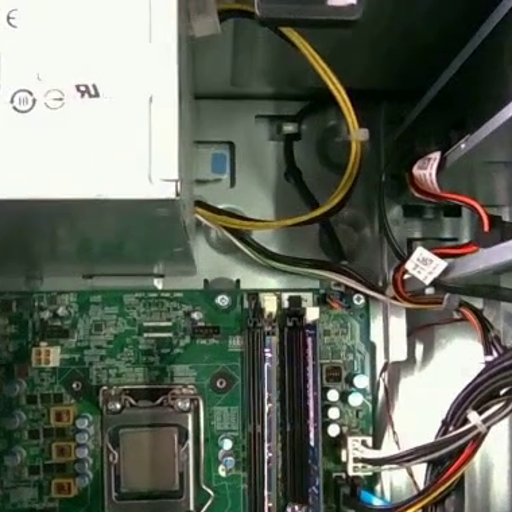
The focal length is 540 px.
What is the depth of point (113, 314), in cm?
28.1
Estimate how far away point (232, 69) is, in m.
0.266
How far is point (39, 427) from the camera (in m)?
0.276
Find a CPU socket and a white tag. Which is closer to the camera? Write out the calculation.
CPU socket: pixel (152, 423), depth ≈ 27.5 cm
White tag: pixel (425, 266), depth ≈ 21.7 cm
Compare the depths: 21.7 < 27.5
Answer: white tag
